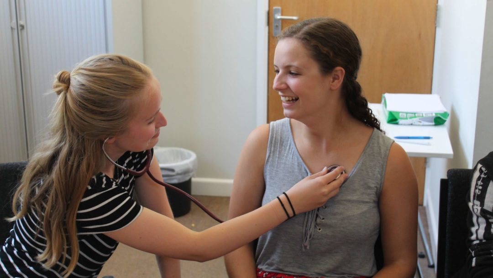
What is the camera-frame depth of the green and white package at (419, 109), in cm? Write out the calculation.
Opposite edges: (383, 110), (448, 111)
True size parallel to the image plane ≈ 26.8 cm
Apparent size = √((448 − 383)² + (111 − 110)²) = 65 px
Focal length ≈ 520 px
Depth = focal length × true size ÷ apparent size = 520 × 26.8 ÷ 65 = 214.4 cm
